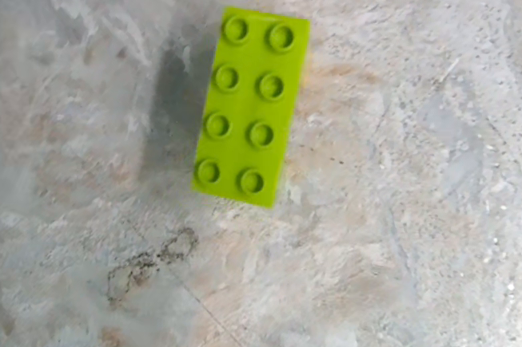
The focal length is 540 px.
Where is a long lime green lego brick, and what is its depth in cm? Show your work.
Position in the image: (264, 43)
Opposite edges: (207, 97), (293, 115)
Size in pixels = sqrt((293 - 207)^2 + (115 - 97)^2) = 88 px
Physical size: about 3.2 cm
Depth = focal length * physical size / size in pixels = 540 * 3.2 / 88 = 19.6 cm
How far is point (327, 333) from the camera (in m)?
0.251
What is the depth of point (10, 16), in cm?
27.6
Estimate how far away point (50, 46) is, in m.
0.272
